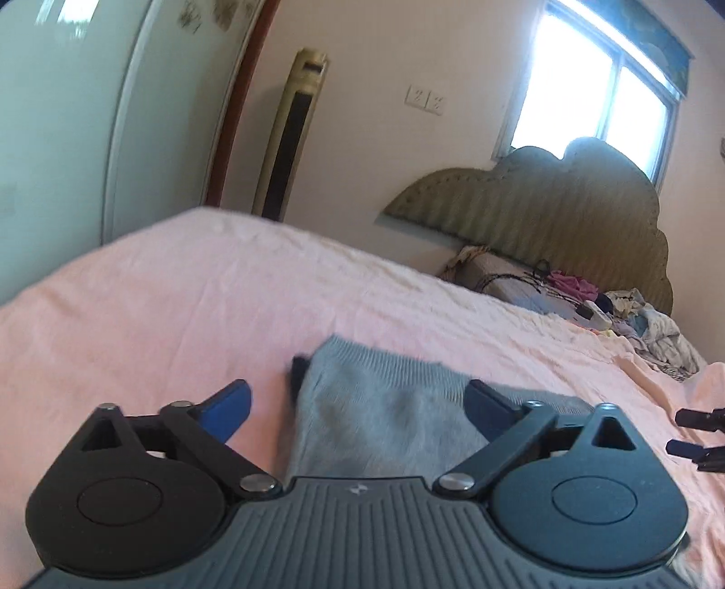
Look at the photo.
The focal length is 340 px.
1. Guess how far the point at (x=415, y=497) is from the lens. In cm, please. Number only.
5.6
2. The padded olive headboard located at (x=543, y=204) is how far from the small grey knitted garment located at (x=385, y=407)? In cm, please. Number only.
141.1
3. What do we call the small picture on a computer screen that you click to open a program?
An icon
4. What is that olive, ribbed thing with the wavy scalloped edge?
It is the padded headboard of a bed.
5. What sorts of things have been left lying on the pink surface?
A grey garment and a heap of assorted fabrics
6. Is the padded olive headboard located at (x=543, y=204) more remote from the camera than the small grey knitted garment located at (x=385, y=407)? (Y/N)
Y
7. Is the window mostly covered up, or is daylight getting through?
It is mostly uncovered, with bright daylight coming through the glass.
